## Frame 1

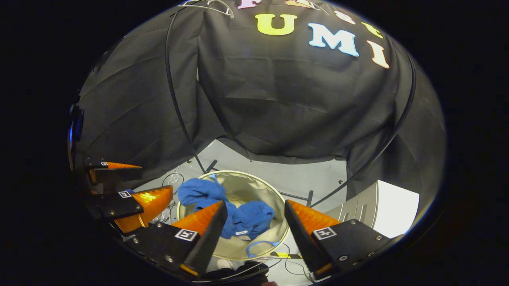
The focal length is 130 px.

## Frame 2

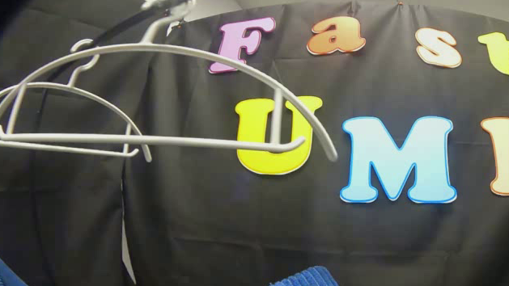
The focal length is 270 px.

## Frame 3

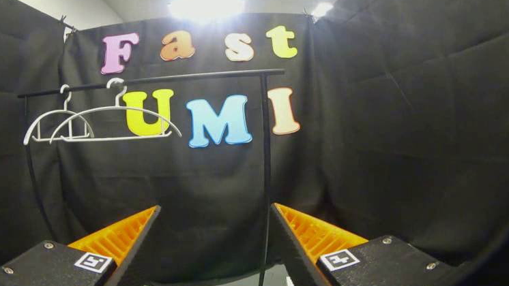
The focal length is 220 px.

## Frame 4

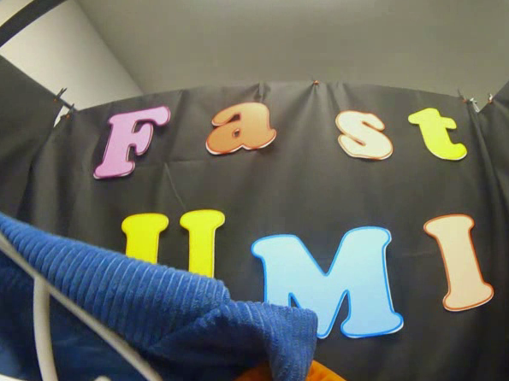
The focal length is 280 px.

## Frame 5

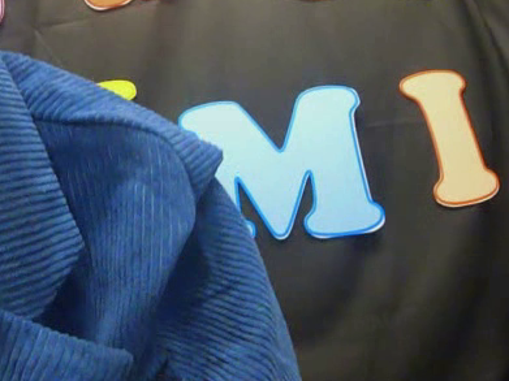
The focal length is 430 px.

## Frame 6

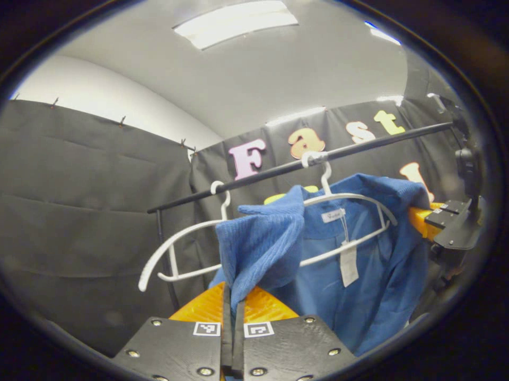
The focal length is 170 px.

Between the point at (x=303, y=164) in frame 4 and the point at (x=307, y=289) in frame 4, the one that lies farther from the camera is the point at (x=303, y=164) in frame 4.
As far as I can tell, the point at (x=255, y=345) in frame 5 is 18.2 cm from the camera.
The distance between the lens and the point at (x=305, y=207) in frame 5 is 76.2 cm.
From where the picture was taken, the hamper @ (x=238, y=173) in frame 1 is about 58.8 cm away.
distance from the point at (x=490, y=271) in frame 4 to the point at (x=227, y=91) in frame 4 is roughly 112.3 cm
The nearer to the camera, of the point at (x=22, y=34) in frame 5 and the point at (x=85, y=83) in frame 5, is the point at (x=85, y=83) in frame 5.
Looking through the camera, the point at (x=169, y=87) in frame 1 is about 43.8 cm away.
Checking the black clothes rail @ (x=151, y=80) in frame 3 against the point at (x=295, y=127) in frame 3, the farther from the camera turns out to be the point at (x=295, y=127) in frame 3.
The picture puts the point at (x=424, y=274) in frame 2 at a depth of 52.1 cm.
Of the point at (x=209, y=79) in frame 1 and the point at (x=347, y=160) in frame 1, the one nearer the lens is the point at (x=209, y=79) in frame 1.
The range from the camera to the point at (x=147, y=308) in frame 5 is 15.4 cm.
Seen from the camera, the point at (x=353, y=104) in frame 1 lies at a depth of 67.1 cm.
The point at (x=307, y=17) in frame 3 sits 133.2 cm from the camera.
